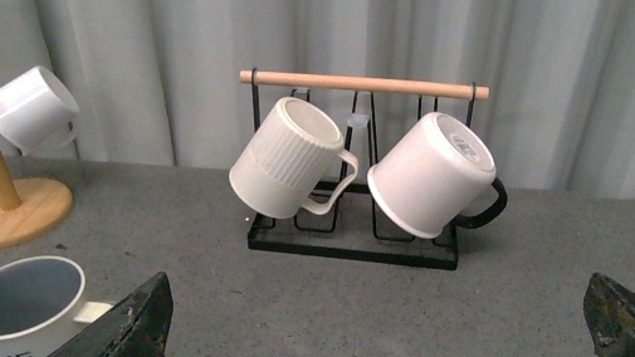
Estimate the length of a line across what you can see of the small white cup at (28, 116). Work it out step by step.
Real size: about 8.0 cm
Endpoints: (0, 132), (69, 94)
Size in the image = sqrt((69 - 0)^2 + (132 - 94)^2) = 79 px
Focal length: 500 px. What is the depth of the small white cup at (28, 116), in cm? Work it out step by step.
Distance from the camera = focal length * real size / size in the image = 500 * 8.0 / 79 = 50.6 cm
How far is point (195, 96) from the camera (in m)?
0.66
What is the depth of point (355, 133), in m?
0.50
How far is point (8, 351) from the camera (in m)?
0.33
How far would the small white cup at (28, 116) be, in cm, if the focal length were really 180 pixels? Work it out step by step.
Distance from the camera = focal length * real size / size in the image = 180 * 8.0 / 79 = 18.2 cm
